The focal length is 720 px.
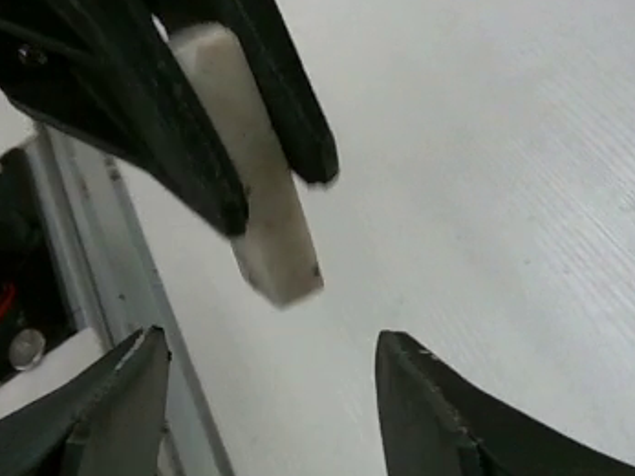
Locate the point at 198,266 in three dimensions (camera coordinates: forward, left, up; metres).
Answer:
(0.465, 0.077, -0.018)

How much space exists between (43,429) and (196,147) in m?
0.053

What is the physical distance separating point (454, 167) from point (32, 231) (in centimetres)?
30.9

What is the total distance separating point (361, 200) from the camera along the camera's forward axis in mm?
438

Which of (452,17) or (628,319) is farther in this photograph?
(452,17)

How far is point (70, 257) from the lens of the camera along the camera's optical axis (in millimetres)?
510

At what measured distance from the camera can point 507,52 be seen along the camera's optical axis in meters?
0.443

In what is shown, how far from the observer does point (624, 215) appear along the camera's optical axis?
1.223 feet

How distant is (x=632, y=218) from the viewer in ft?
1.214

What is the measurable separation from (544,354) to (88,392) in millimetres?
295

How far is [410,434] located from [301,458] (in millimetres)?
287

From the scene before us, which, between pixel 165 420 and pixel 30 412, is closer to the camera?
pixel 30 412

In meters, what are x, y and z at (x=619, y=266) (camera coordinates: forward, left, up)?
(0.362, -0.147, -0.014)

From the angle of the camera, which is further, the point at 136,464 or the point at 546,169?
the point at 546,169

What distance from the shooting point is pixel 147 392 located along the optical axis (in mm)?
124

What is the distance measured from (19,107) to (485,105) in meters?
0.320

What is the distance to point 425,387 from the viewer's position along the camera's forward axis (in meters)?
0.108

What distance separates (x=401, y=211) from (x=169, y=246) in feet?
0.528

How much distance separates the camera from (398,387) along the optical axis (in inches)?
4.72

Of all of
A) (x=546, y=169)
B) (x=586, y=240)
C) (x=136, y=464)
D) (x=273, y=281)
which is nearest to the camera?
(x=136, y=464)

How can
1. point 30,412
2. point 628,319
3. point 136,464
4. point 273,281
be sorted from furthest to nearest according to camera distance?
point 628,319 > point 273,281 > point 136,464 > point 30,412

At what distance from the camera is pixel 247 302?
0.437 metres

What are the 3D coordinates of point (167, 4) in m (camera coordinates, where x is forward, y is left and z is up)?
(0.152, 0.032, 0.050)
